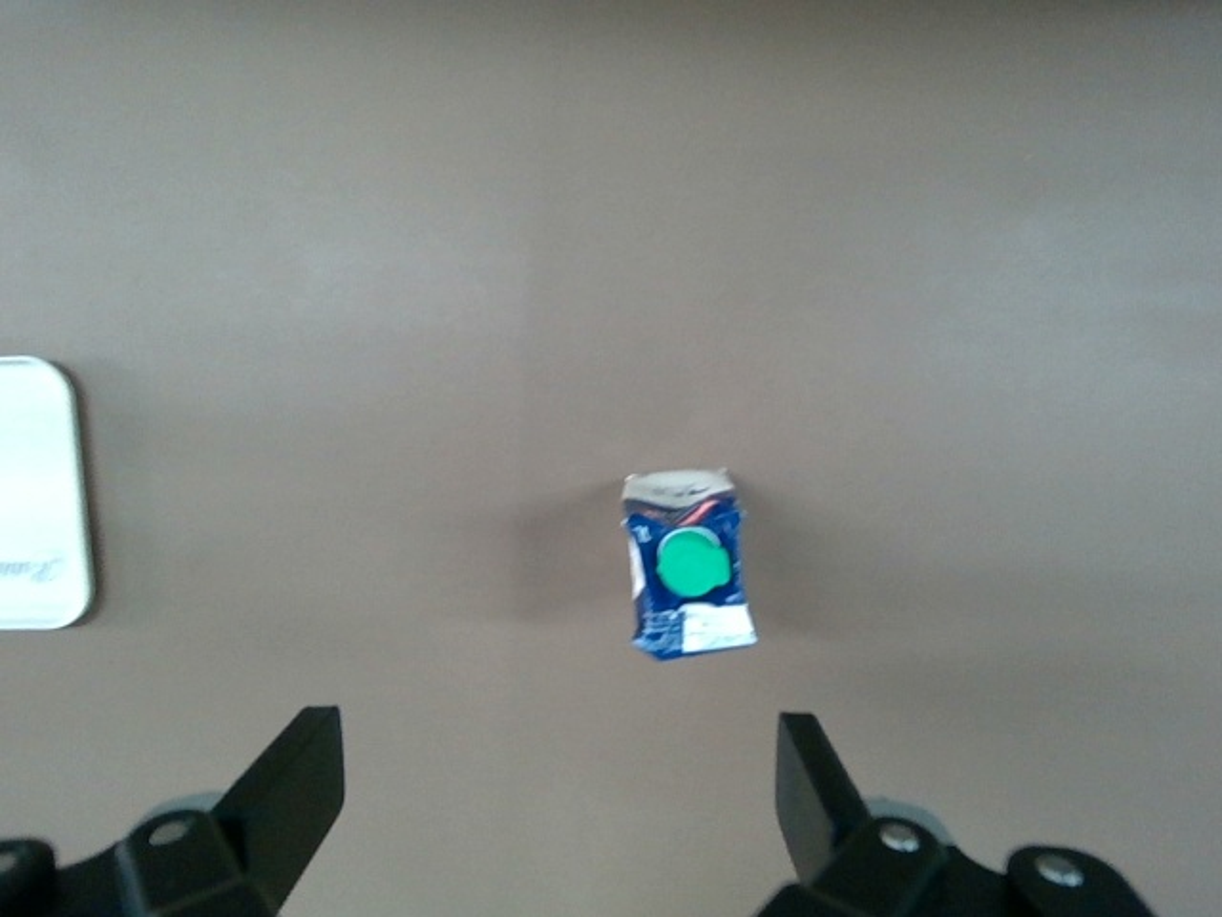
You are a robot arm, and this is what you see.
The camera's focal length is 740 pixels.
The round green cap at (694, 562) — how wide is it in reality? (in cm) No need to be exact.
About 4 cm across.

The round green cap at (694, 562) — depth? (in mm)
The round green cap at (694, 562) sits about 378 mm away.

